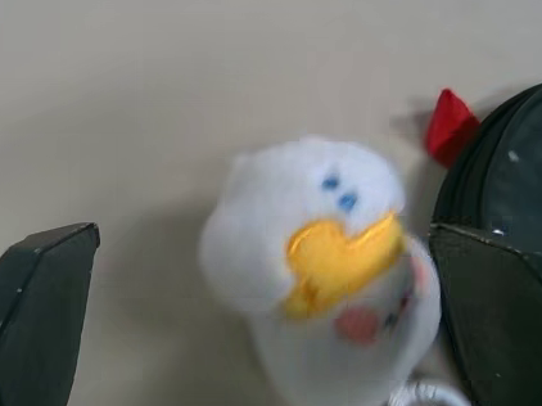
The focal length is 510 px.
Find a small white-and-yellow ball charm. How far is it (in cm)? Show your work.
Location: (320, 271)
Endpoints: (238, 310), (416, 240)
Apparent size = √((416 − 238)² + (310 − 240)²) = 191 px
Real size ≈ 4.5 cm
Distance from the camera = focal length × real size / apparent size = 510 × 4.5 / 191 = 12.0 cm
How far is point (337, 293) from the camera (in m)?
0.113
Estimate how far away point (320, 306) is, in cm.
11.4
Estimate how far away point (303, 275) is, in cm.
11.3
